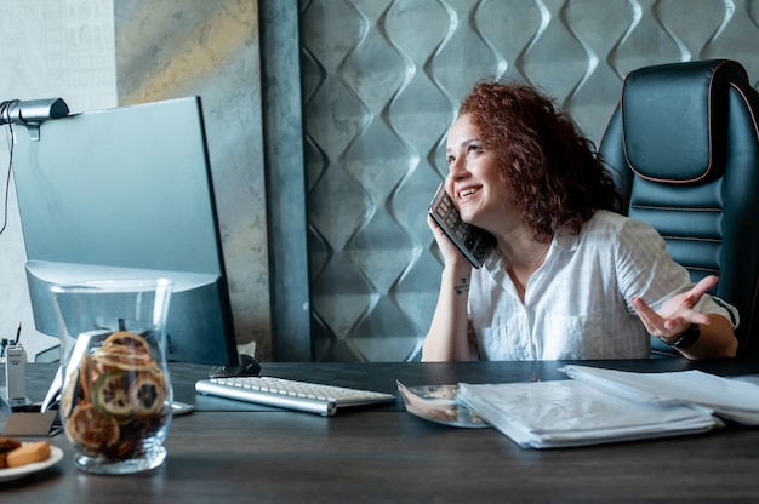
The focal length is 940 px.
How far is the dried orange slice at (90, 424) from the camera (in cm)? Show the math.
Edges: (70, 414), (117, 442)
True size ≈ 5.7 cm
Apparent size = √((117 − 70)² + (442 − 414)²) = 55 px
Distance from the camera = focal length × true size ÷ apparent size = 940 × 5.7 ÷ 55 = 97.4 cm
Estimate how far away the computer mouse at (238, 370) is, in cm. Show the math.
Edges: (210, 371), (261, 369)
True size ≈ 8.6 cm
Apparent size = √((261 − 210)² + (371 − 369)²) = 51 px
Distance from the camera = focal length × true size ÷ apparent size = 940 × 8.6 ÷ 51 = 158.5 cm
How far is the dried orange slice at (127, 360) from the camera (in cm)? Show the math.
Edges: (91, 355), (156, 362)
True size ≈ 6.8 cm
Apparent size = √((156 − 91)² + (362 − 355)²) = 65 px
Distance from the camera = focal length × true size ÷ apparent size = 940 × 6.8 ÷ 65 = 98.3 cm
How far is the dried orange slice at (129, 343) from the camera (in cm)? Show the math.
Edges: (102, 345), (149, 347)
True size ≈ 5.0 cm
Apparent size = √((149 − 102)² + (347 − 345)²) = 47 px
Distance from the camera = focal length × true size ÷ apparent size = 940 × 5.0 ÷ 47 = 100.0 cm
